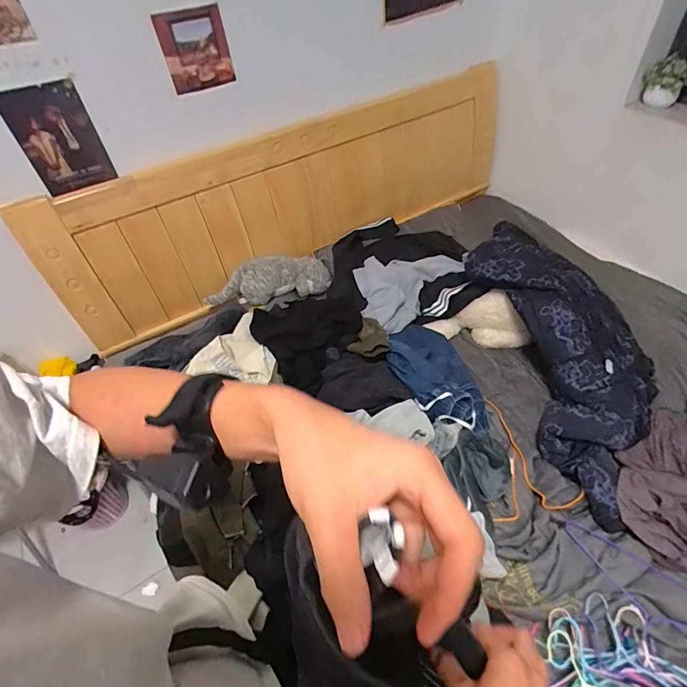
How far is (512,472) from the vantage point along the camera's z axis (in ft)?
3.249

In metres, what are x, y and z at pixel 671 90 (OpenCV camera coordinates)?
(1.034, -0.795, 1.270)

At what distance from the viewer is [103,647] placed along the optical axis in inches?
11.49

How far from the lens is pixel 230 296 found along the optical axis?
4.872ft

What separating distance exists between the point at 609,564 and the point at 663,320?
105.1cm

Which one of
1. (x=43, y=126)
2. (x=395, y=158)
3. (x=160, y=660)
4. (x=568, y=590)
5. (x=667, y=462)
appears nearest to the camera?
(x=160, y=660)

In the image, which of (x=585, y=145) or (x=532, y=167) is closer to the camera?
(x=585, y=145)

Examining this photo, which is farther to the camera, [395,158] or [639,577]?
[395,158]

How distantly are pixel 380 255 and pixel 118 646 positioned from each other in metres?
1.483

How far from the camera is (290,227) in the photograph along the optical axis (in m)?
1.609

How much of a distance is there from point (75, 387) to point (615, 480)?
1079mm

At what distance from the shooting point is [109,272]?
1.370 metres

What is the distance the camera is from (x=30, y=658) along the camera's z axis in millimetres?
238

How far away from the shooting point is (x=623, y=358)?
3.725ft

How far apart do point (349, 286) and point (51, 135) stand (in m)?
0.946

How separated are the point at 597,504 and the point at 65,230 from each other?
63.05 inches

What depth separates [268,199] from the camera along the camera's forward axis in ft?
4.912

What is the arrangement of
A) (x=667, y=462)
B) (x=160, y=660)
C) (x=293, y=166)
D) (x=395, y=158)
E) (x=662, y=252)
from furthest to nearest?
(x=662, y=252) > (x=395, y=158) > (x=293, y=166) > (x=667, y=462) > (x=160, y=660)

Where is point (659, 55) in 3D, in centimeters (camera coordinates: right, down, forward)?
(99.7, -90.5, 127.4)

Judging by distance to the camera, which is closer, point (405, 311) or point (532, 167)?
point (405, 311)

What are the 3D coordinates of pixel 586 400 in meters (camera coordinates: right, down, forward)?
(0.646, 0.151, 1.057)

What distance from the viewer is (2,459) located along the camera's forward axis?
287 millimetres

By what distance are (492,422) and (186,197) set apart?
1.174 m
